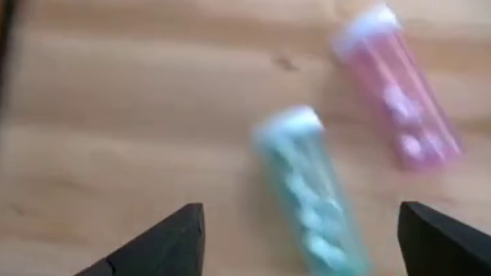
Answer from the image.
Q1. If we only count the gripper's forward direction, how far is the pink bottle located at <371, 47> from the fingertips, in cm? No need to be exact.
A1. Still 9 centimeters.

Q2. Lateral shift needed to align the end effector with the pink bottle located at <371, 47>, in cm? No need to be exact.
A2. It comes to 3 centimeters to the right.

